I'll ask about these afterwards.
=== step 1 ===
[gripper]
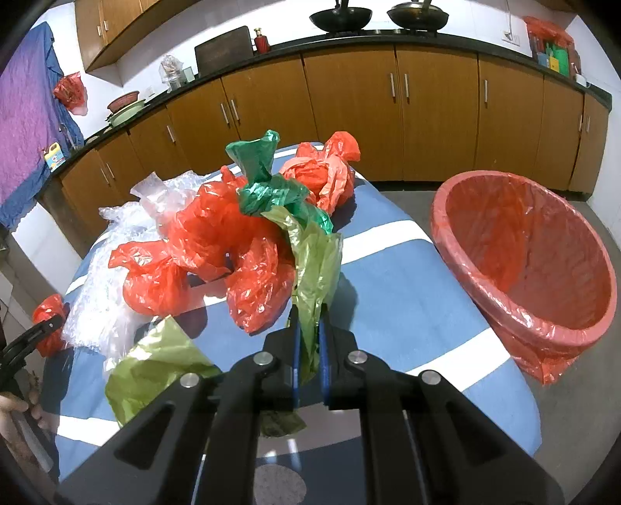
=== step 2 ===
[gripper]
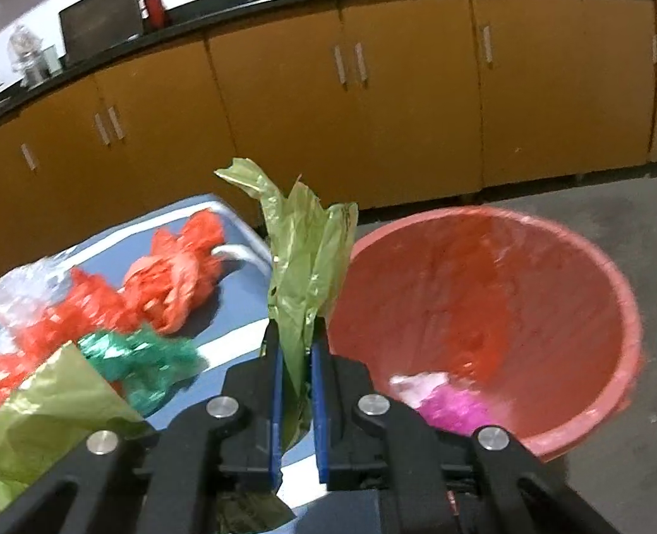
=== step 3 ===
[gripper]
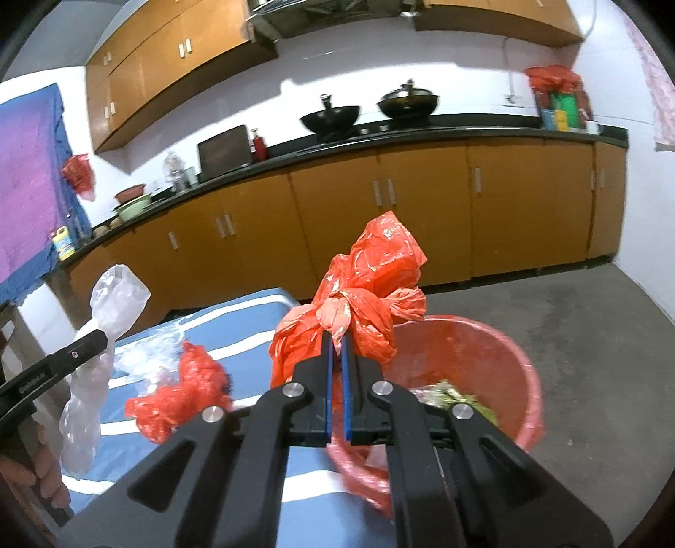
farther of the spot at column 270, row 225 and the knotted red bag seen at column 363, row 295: The spot at column 270, row 225.
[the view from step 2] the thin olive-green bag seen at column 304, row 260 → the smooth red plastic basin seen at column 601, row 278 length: 310mm.
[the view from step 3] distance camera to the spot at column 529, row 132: 745mm.
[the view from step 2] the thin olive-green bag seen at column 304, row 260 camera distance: 108mm.
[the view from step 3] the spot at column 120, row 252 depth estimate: 1177mm.
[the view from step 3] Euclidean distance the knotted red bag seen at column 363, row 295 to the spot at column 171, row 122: 2182mm.
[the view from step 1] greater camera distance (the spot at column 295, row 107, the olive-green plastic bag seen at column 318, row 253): The spot at column 295, row 107.
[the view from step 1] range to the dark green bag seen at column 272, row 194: 140mm.
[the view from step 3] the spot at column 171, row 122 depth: 1440mm.
